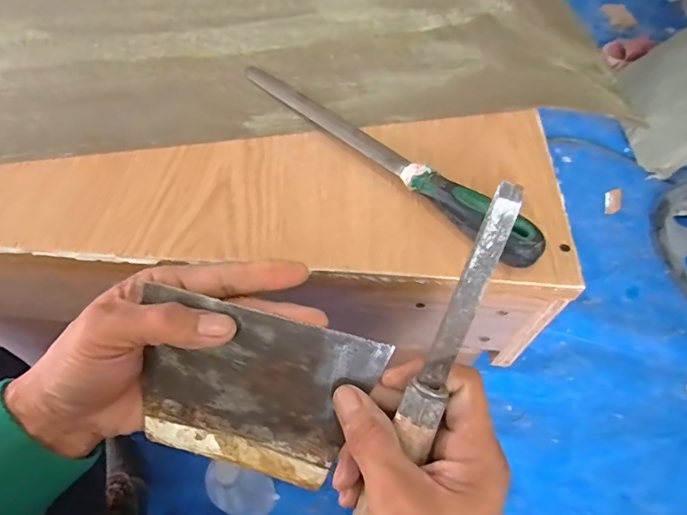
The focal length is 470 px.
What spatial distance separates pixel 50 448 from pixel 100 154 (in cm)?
22.0

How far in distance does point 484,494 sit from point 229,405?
0.153m

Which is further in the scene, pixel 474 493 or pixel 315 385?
pixel 315 385

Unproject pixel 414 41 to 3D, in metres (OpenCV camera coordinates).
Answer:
(0.072, -0.219, 0.482)

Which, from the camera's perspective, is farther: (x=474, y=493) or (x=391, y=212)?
(x=391, y=212)

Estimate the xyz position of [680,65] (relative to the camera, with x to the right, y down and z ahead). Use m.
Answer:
(0.853, -0.486, 1.203)

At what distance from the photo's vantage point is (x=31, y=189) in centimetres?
35.8

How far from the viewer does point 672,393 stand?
3.137 ft

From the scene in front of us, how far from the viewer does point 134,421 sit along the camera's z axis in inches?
11.66

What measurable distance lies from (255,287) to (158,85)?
0.255 meters

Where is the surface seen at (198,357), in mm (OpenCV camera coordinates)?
(-88, 61, 287)

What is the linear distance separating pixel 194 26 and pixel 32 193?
0.806 feet

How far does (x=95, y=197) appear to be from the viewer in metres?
0.356

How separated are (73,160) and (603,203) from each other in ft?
4.026

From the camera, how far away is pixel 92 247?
332 mm

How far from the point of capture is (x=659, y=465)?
872 mm

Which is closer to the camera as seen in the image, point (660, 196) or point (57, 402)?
point (57, 402)

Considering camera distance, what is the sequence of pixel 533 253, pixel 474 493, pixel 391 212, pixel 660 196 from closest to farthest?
pixel 474 493 < pixel 533 253 < pixel 391 212 < pixel 660 196

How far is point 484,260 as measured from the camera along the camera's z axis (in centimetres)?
23.9

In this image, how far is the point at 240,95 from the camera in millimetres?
429

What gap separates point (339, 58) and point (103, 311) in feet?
1.090

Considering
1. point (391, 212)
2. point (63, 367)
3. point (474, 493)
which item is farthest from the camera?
point (391, 212)

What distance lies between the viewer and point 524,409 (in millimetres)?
908
